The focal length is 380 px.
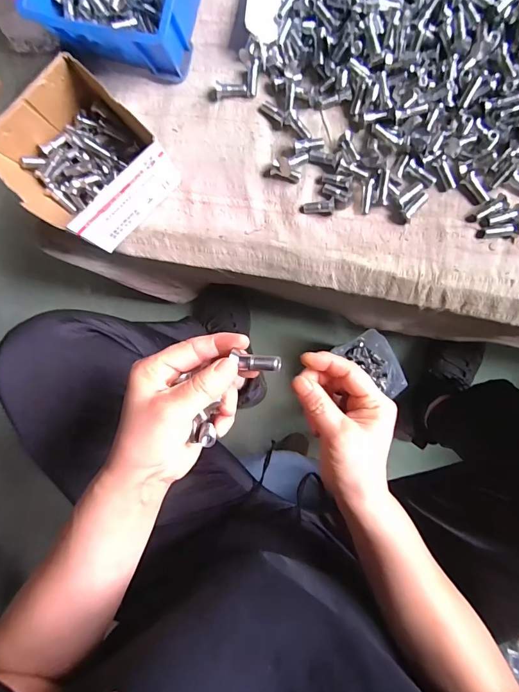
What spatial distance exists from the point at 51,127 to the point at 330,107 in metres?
0.32

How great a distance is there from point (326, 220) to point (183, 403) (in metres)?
0.29

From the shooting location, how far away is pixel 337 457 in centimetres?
27.4

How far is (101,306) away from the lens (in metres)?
0.84

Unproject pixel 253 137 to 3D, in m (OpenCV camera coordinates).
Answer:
(-0.004, -0.252, 0.456)

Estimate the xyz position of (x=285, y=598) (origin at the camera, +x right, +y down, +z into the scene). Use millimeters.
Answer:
(19, 170, 258)

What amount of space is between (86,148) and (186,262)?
6.70 inches

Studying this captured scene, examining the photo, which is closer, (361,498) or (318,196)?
(361,498)

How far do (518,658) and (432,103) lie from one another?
778mm

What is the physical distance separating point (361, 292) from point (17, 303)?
775mm

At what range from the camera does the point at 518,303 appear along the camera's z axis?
0.41 meters

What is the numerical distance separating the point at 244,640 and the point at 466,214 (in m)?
0.44

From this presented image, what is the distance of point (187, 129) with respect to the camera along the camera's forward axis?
0.47 metres

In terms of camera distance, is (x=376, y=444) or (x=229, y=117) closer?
(x=376, y=444)

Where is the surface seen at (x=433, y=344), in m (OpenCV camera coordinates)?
(0.315, -0.004, 0.662)

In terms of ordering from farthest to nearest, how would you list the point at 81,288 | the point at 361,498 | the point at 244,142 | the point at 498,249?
the point at 81,288 > the point at 244,142 > the point at 498,249 > the point at 361,498

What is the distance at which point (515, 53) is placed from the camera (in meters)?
0.39

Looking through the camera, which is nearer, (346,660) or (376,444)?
(346,660)

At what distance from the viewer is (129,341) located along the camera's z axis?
431mm

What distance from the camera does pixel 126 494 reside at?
258mm

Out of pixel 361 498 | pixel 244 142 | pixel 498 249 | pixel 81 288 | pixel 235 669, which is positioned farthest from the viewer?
pixel 81 288

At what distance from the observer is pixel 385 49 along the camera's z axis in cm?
40.5

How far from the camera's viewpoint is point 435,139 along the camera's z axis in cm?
40.7
